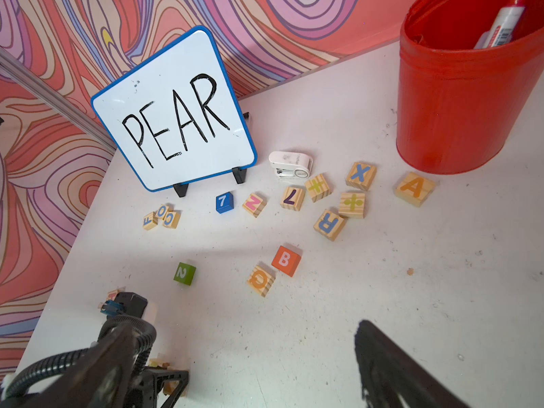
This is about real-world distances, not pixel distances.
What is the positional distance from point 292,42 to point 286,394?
1.837 ft

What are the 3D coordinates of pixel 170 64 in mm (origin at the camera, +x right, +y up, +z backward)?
(-163, 208, -350)

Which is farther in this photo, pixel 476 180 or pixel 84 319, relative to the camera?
pixel 84 319

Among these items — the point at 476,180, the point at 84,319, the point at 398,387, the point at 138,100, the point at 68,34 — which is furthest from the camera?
the point at 68,34

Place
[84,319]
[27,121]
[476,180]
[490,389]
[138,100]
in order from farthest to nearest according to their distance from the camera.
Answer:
[27,121] > [84,319] > [138,100] > [476,180] > [490,389]

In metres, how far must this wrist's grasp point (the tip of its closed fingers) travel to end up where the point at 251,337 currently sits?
0.248

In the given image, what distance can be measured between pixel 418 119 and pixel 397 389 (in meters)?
0.263

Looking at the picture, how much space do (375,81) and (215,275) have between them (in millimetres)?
422

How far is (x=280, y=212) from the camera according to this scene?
15.01 inches

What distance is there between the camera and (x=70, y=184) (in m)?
0.660

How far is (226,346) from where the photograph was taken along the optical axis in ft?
1.039

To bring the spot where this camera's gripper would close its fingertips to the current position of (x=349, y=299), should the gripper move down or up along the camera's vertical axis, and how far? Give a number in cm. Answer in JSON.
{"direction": "down", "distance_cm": 5.7}

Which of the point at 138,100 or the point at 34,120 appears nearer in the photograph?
the point at 138,100

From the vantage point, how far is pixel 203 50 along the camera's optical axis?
1.085 ft

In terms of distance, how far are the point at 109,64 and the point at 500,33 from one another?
2.378 feet

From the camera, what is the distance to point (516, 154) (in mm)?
294

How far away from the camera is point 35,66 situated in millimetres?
561

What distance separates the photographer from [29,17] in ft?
1.522

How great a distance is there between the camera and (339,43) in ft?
1.559

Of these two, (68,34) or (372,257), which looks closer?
(372,257)

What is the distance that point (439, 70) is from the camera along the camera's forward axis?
211mm

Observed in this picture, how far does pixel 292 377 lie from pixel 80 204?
79.1 cm

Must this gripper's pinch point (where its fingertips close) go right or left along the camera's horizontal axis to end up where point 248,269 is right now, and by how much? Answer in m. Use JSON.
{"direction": "left", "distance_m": 0.028}

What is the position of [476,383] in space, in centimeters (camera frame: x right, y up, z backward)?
(17.9, -14.8, -22.4)

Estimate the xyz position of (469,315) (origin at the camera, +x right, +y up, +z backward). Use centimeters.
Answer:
(19.1, -10.2, -24.6)

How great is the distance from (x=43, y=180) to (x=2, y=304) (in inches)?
12.53

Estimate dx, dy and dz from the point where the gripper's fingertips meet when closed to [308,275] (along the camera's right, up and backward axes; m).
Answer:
(0.058, -0.040, -0.225)
